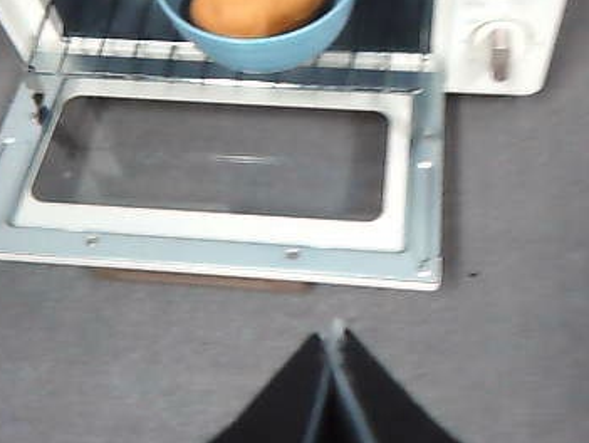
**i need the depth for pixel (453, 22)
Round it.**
Depth: 46 centimeters.

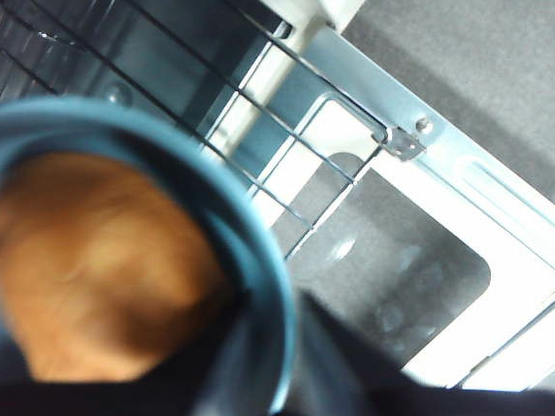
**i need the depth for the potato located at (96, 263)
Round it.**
Depth: 13 centimeters.

